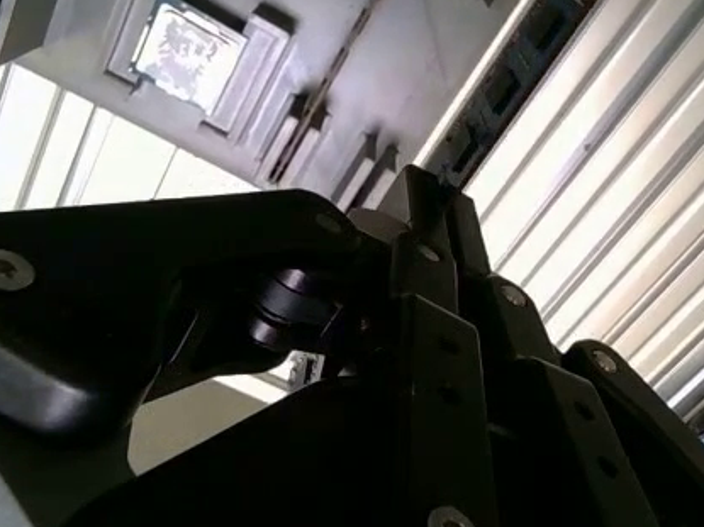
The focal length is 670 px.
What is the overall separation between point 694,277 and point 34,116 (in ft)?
1.067

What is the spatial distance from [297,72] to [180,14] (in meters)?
0.051

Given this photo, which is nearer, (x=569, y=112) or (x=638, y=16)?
(x=638, y=16)

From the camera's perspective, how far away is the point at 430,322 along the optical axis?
93 mm

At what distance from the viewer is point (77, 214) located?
8.6 centimetres

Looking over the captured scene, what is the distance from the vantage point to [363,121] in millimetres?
291

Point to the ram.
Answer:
[365, 11]

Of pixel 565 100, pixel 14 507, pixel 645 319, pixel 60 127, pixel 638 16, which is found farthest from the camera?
pixel 645 319

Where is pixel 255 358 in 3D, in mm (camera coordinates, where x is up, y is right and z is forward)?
(-14, -14, 103)

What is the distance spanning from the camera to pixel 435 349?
88mm

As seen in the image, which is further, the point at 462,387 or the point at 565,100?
the point at 565,100

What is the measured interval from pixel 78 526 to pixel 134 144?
27.3 cm

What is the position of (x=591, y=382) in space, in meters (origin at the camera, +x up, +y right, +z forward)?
(-0.020, 0.039, 0.109)

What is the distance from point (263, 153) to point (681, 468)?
234 mm

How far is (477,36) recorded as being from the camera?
0.270m

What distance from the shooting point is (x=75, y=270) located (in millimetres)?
79

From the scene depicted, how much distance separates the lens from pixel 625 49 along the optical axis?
0.273m

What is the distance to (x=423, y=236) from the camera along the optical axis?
122mm
